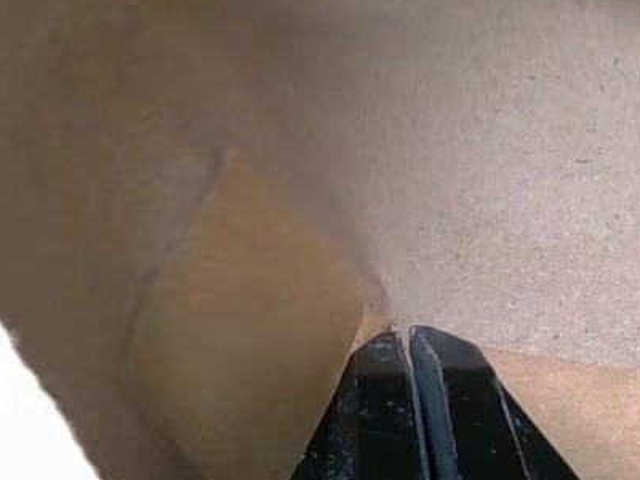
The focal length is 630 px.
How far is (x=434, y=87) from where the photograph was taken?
12.5 centimetres

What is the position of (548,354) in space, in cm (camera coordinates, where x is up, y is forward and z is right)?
(-2.1, 11.1, 4.1)

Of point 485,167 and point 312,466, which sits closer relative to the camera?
point 312,466

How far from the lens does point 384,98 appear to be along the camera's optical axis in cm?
12.6

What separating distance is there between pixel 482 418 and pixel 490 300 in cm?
4.5

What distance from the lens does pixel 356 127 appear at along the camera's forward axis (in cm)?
12.6

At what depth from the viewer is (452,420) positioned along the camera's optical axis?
6.8cm

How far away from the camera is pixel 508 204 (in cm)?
11.2

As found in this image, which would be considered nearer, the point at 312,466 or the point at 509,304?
the point at 312,466

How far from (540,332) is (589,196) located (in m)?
0.025

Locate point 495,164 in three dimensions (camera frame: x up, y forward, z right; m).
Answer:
(0.014, 0.114, 0.032)

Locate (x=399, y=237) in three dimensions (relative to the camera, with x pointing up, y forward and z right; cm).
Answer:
(0.0, 11.7, 1.5)

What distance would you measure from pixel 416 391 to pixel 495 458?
0.013 meters

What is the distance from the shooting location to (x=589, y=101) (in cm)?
11.5

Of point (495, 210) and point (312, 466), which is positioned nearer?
point (312, 466)

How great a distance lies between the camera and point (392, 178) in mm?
121

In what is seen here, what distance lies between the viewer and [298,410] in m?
0.093

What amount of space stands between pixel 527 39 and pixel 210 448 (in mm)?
96

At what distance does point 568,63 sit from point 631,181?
2.8 centimetres

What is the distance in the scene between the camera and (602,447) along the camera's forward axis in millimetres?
102

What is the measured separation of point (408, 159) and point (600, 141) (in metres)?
0.034
